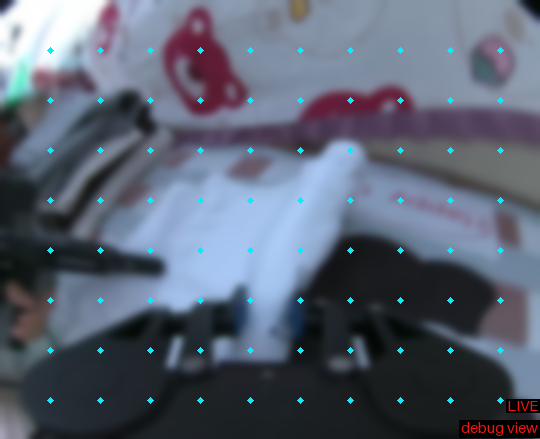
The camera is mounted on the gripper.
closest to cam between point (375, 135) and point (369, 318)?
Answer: Point (369, 318) is nearer.
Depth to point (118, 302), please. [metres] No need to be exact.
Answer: Around 0.27 m.
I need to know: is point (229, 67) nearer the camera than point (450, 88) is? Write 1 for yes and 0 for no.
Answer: 0
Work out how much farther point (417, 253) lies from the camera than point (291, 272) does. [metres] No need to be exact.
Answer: Just about 0.10 m.
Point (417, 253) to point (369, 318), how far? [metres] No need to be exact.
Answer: I get 0.20 m.
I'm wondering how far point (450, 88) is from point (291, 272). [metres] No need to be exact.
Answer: Straight line: 0.32 m.
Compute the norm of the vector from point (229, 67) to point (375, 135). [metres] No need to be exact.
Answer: I get 0.30 m.
